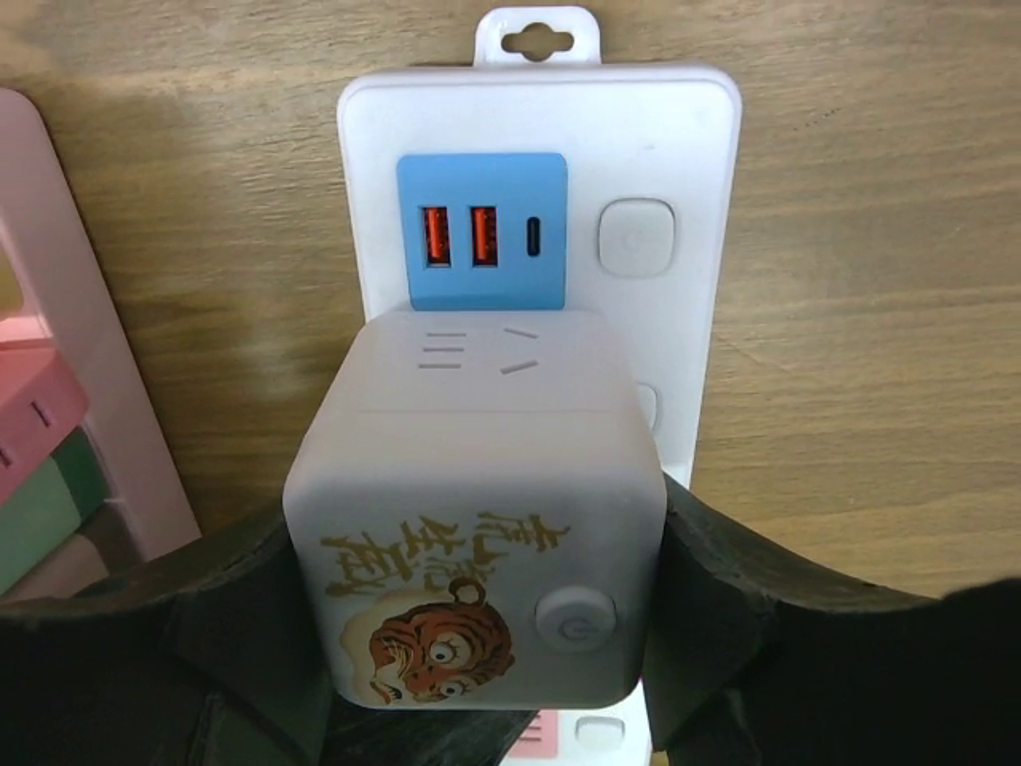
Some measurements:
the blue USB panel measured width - 3cm
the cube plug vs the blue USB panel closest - the cube plug
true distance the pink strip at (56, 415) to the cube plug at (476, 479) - 11cm
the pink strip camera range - 14cm
